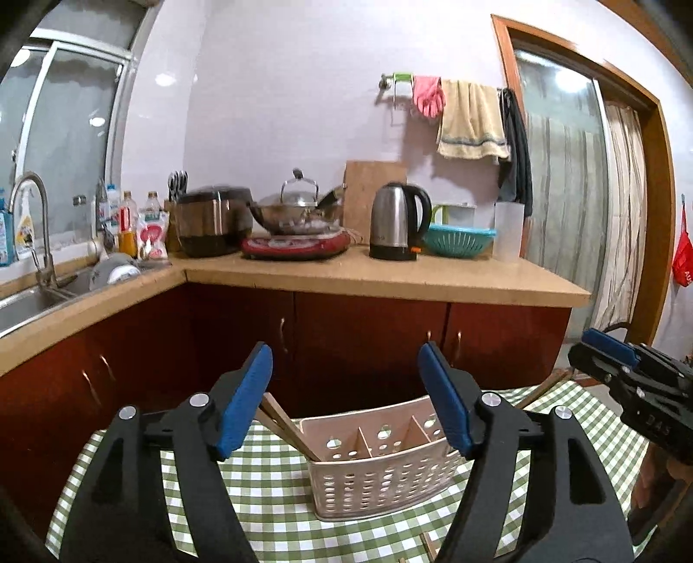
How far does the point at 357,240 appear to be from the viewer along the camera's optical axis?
1.068 metres

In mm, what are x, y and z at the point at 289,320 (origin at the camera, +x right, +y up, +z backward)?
(-144, -101, -654)

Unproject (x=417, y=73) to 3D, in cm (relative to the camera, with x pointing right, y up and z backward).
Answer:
(31.6, 91.9, -89.8)

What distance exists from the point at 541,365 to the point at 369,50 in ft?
4.646

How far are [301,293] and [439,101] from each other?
0.893 metres

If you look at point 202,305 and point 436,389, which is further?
point 202,305

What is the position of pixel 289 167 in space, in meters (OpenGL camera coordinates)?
(-0.262, 0.508, -1.116)

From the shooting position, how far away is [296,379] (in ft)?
2.293

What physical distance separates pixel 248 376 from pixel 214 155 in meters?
1.429

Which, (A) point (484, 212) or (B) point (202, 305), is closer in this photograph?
(B) point (202, 305)

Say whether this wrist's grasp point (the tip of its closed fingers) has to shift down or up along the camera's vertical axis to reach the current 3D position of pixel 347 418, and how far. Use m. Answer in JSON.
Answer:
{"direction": "down", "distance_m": 0.105}

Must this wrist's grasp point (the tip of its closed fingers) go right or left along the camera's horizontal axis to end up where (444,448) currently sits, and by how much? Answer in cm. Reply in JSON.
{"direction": "right", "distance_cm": 9.5}

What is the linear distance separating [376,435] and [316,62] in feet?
4.620

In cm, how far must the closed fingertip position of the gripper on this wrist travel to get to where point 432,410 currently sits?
20.7

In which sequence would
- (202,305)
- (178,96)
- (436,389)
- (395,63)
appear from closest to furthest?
1. (436,389)
2. (202,305)
3. (395,63)
4. (178,96)

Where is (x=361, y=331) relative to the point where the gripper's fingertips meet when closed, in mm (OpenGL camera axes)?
(33, -87, -494)

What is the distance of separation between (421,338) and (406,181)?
708mm

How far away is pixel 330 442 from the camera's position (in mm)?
251

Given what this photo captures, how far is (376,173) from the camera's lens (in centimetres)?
103.2

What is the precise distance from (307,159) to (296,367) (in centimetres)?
87.2

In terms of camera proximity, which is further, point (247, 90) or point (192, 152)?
point (192, 152)

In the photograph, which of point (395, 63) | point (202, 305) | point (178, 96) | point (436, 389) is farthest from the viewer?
point (178, 96)

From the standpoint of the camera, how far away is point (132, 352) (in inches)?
18.73

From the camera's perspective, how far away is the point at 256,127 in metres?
1.090

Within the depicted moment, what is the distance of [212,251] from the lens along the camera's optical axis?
0.794 m

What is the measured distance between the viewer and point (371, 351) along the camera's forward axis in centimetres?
63.3

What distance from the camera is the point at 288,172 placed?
3.675 feet
